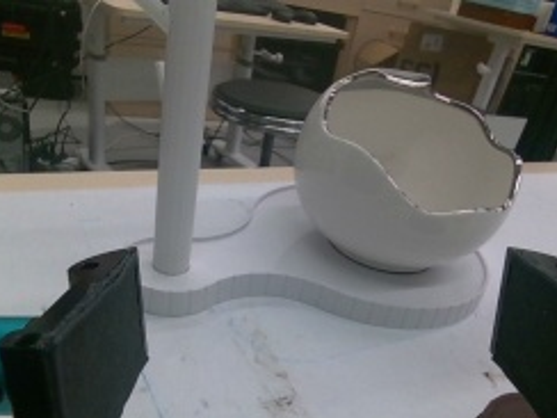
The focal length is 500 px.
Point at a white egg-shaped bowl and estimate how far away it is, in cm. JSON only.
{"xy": [416, 209], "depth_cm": 25.8}
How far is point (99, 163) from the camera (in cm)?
178.8
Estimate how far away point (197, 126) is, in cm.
23.2
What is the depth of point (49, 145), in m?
1.879
